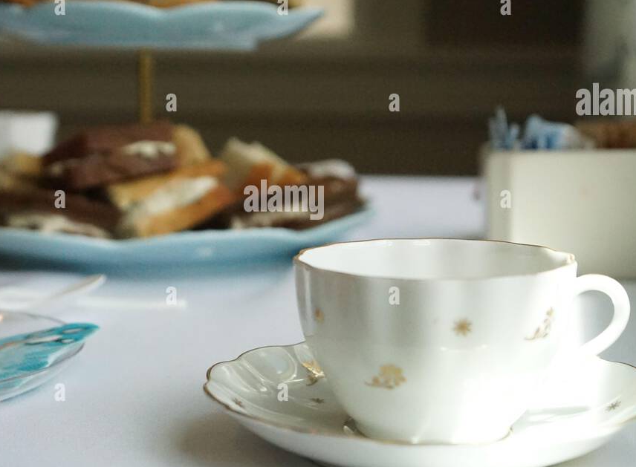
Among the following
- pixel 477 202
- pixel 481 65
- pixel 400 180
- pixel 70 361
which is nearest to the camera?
pixel 70 361

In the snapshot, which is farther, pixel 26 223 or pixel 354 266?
pixel 26 223

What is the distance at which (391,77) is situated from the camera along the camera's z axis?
8.61 feet

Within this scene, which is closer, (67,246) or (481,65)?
(67,246)

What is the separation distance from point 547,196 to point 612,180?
1.8 inches

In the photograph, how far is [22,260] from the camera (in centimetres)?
80

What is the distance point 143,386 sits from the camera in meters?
0.50

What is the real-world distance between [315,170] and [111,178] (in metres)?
0.26

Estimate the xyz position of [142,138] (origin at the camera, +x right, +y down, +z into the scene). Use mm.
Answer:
(-139, -75, 806)

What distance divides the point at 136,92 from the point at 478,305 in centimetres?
247

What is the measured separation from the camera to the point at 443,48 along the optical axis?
2.59 metres

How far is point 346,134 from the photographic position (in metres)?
2.68

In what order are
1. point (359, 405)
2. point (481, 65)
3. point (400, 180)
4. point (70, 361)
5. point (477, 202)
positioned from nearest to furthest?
1. point (359, 405)
2. point (70, 361)
3. point (477, 202)
4. point (400, 180)
5. point (481, 65)

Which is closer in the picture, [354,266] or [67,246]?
[354,266]

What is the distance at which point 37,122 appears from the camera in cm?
138

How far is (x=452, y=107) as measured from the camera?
2.60 meters

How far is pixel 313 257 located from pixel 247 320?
8.9 inches

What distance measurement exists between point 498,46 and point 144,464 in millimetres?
2307

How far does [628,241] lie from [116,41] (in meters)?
0.44

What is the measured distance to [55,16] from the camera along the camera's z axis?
787mm

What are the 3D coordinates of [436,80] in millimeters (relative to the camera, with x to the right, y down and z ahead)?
(298, -386, 2594)

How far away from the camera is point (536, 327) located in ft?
1.23

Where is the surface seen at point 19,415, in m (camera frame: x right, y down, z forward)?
(-0.13, 0.08, 0.45)
